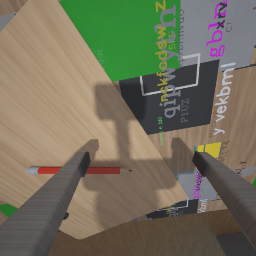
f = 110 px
In camera coordinates, the pencil at pixel (88, 171) has a depth of 15.7 centimeters.
Looking at the surface at (133, 178) and the surface at (66, 141), the camera sits closer to the surface at (66, 141).
The surface at (64, 54) lies at a distance from the pencil at pixel (88, 171) of about 13.7 centimeters.
The estimated depth of the surface at (81, 130) from the camera is 13.8 centimeters.
